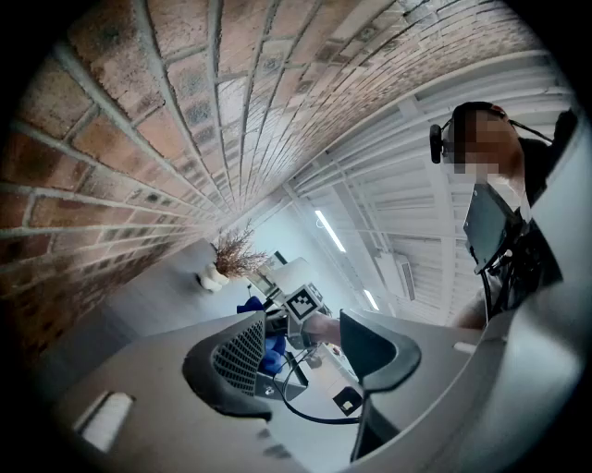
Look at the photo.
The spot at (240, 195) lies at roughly 1.1m from the camera.
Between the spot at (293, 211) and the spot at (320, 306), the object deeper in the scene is the spot at (293, 211).
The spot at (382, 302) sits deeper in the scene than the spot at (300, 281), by 3.4m.
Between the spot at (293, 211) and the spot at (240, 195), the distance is 2.9m.
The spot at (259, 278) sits 3.8m from the camera.
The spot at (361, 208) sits 2.3m from the camera.
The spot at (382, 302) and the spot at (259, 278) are 4.0m apart.
